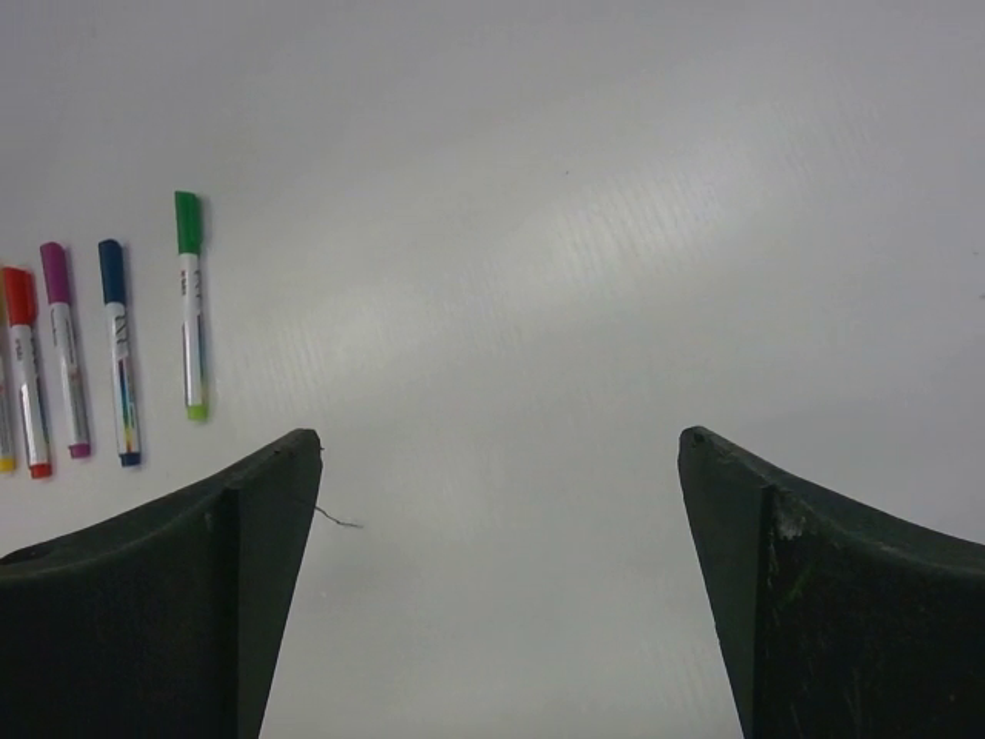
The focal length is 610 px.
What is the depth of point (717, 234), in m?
0.295
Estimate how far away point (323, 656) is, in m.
0.314
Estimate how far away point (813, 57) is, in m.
0.294
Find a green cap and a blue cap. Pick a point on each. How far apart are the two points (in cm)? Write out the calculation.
Green cap: pixel (186, 200), depth: about 36.3 cm
Blue cap: pixel (111, 253), depth: about 37.2 cm
Gap across the image: about 6.0 cm
Depth gap = 37.2 - 36.3 = 0.9 cm
Distance = sqrt(gap across the image^2 + depth gap^2) = sqrt(6.0^2 + 0.9^2) = 6.1 cm
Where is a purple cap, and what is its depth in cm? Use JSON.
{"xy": [53, 254], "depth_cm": 38.3}
